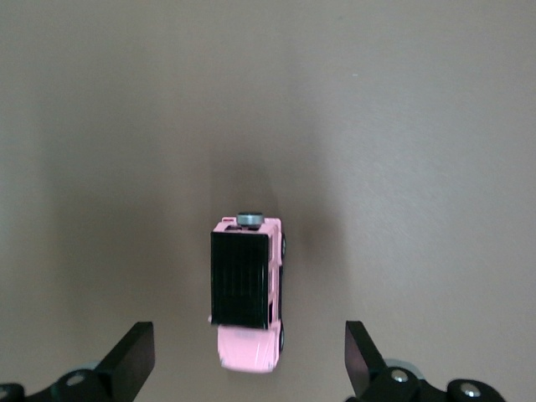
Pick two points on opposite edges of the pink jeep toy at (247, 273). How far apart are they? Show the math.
Physical span ≈ 11.2 cm
Edge pixels: (247, 371), (248, 213)
Span in the image = √((248 − 247)² + (371 − 213)²) = 158 px
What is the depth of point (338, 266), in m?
0.259
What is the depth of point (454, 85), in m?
0.232
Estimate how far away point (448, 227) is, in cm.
24.1
